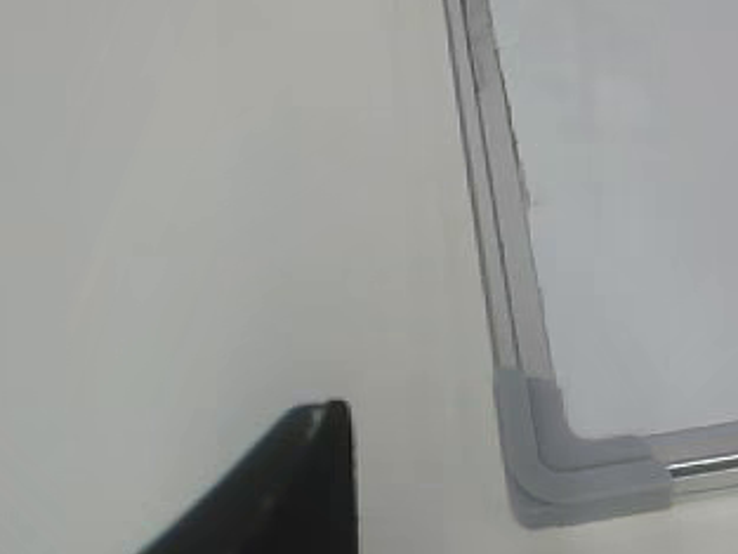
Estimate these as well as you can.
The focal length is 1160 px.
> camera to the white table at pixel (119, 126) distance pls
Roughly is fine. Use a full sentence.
In this image, the depth of the white table at pixel (119, 126) is roughly 477 millimeters.
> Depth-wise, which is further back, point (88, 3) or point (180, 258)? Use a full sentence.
In terms of distance to the camera, between point (88, 3) and point (180, 258) the larger belongs to point (88, 3).
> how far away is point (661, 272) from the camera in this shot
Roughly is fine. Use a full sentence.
The distance from the camera to point (661, 272) comes out to 385 millimeters.
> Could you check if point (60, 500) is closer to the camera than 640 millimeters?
Yes.
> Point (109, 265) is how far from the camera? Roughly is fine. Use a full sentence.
In this image, the depth of point (109, 265) is roughly 438 millimeters.
